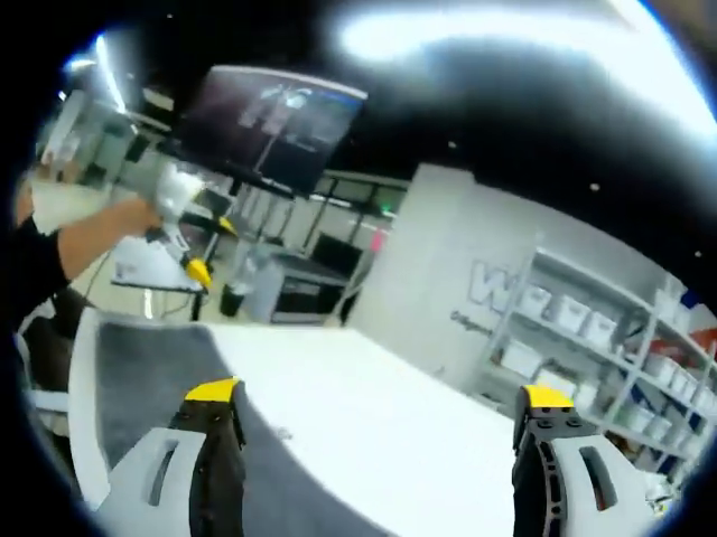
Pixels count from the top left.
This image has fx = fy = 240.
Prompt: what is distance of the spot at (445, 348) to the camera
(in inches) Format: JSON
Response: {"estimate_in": 99.0}

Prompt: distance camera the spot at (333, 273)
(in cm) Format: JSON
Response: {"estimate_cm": 291.2}

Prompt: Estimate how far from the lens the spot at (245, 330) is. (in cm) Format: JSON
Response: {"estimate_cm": 67.5}

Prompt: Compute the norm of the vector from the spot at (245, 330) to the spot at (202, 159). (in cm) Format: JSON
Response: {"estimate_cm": 54.8}

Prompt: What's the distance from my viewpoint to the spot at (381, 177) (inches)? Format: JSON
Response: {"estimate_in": 151.4}

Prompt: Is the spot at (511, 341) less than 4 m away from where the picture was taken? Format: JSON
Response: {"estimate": true}

